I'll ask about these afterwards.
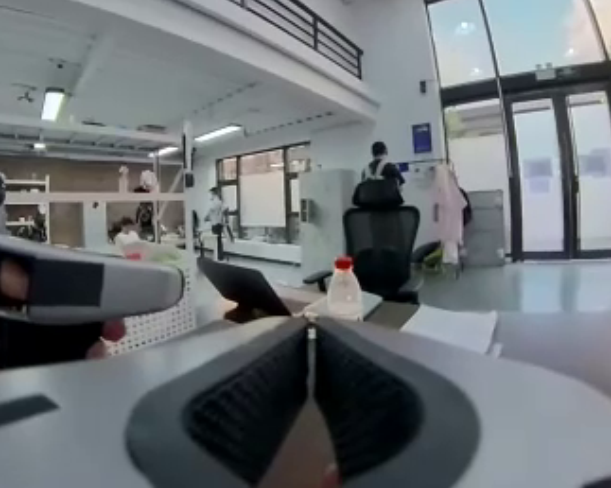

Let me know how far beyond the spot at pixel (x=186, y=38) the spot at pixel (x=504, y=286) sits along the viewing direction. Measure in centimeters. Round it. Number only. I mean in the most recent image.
105
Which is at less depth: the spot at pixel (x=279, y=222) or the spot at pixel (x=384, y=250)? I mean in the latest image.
spot at pixel (x=384, y=250)
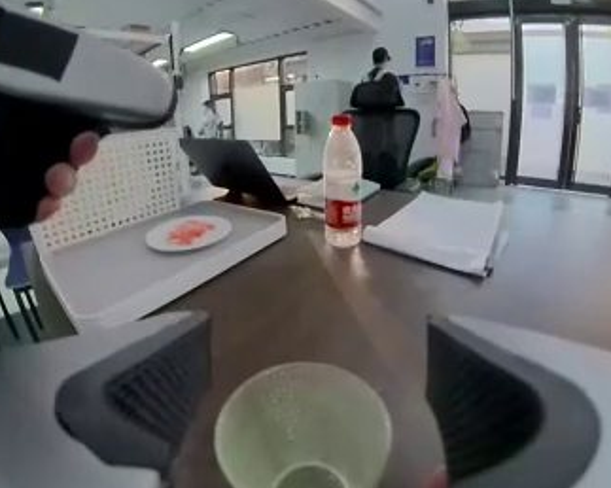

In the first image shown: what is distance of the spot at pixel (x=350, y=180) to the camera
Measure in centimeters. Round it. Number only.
426
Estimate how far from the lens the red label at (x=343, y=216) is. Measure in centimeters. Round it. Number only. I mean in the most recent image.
47
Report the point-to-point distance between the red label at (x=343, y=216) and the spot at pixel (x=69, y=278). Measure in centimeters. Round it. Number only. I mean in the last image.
44
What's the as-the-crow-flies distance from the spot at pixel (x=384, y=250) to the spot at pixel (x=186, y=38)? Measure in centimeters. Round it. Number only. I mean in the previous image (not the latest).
208
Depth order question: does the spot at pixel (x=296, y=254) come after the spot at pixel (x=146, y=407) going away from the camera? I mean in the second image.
yes
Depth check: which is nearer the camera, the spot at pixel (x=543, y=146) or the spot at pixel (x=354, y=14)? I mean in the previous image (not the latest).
spot at pixel (x=543, y=146)
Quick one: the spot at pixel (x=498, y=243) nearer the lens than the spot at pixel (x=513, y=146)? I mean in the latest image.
yes
